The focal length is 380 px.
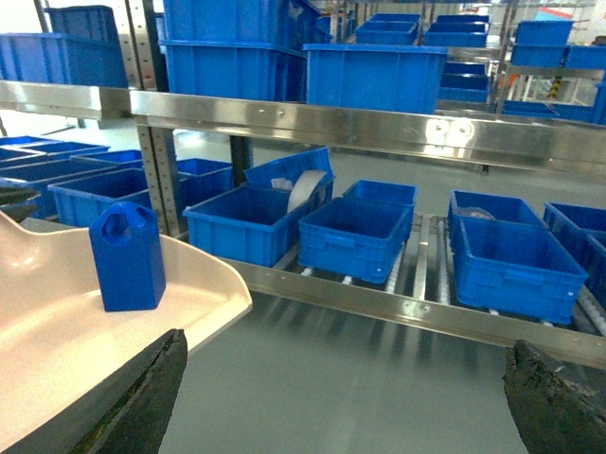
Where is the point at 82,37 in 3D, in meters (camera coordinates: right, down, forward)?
(-0.740, -0.643, 1.211)

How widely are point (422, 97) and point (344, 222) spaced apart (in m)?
0.806

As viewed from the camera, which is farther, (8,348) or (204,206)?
(204,206)

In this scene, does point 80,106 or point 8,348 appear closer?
point 8,348

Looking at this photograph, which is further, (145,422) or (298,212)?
(298,212)

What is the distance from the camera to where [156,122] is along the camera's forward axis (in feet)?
3.873

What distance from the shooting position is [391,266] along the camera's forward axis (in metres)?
1.362

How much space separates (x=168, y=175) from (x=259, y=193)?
415 mm

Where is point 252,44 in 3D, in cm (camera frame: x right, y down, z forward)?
(-15.3, -49.5, 97.5)

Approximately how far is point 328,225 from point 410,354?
1.968 feet

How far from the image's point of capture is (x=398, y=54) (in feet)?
2.915

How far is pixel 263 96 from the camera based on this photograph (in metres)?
1.039

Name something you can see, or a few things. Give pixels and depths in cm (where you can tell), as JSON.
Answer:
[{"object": "tray", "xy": [84, 331], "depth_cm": 30.2}, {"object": "white roll", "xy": [305, 188]}]

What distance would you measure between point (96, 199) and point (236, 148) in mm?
724

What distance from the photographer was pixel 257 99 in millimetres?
1047

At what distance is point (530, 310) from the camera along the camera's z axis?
43.43 inches

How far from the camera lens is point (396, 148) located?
3.049 ft

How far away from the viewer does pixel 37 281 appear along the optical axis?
318 mm
